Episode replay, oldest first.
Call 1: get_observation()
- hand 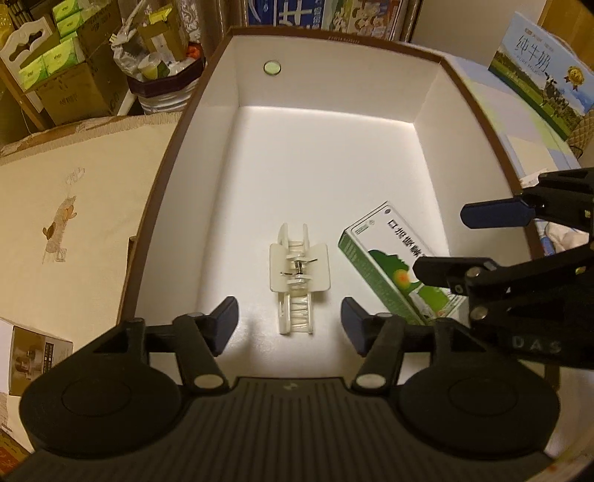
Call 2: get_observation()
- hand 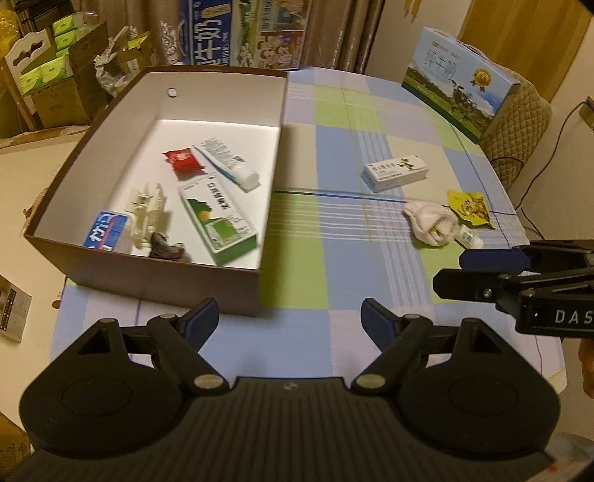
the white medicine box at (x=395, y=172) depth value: 40.8 cm
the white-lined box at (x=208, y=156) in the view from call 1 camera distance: 22.5 cm
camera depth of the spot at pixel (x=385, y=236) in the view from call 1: 22.0 cm
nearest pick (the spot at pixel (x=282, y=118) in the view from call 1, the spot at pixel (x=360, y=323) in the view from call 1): the spot at pixel (x=360, y=323) in the view from call 1
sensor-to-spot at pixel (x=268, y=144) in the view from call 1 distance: 29.9 cm
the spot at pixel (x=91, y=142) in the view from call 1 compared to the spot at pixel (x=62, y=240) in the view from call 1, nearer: the spot at pixel (x=62, y=240) in the view from call 1
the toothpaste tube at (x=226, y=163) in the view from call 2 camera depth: 37.9 cm
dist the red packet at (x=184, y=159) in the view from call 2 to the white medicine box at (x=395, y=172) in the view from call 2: 32.3 cm
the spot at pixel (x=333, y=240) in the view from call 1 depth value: 24.9 cm
